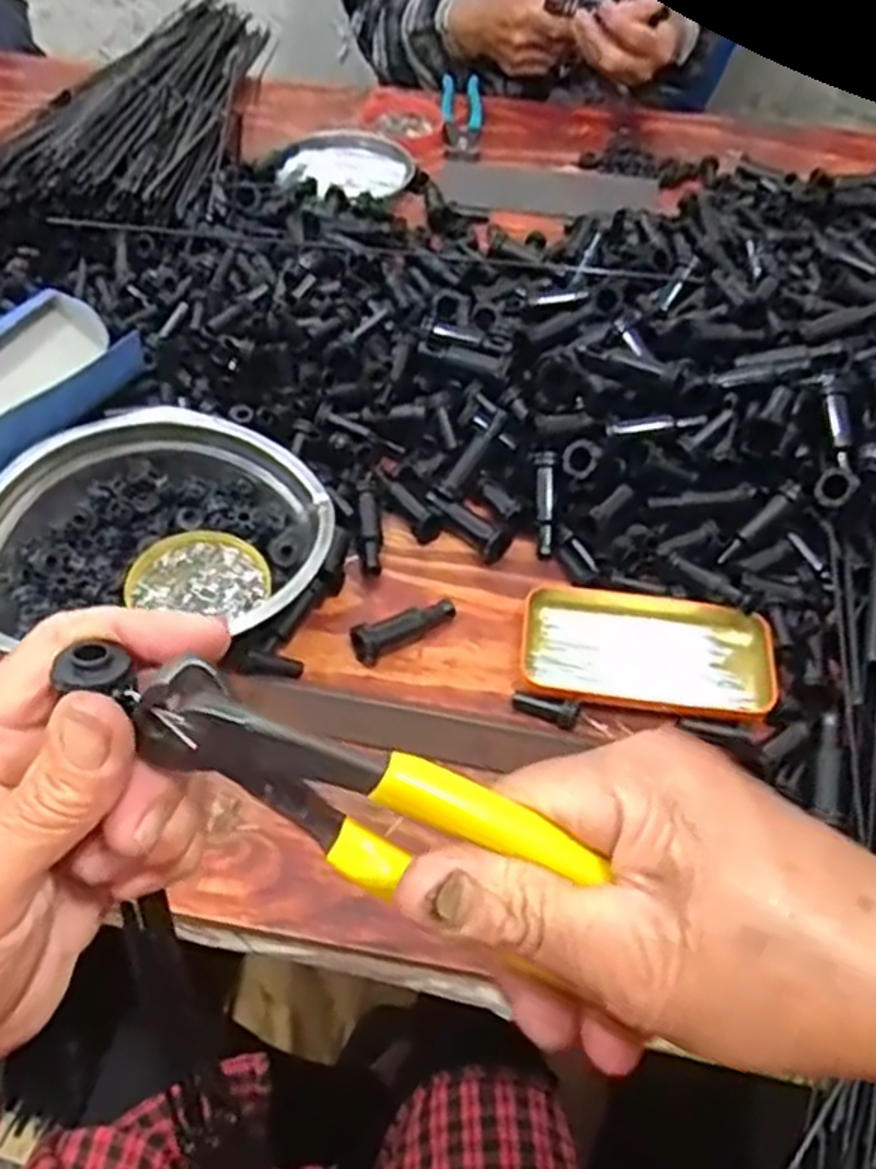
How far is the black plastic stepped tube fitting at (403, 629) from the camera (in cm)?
57.3
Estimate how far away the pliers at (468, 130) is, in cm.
96.0
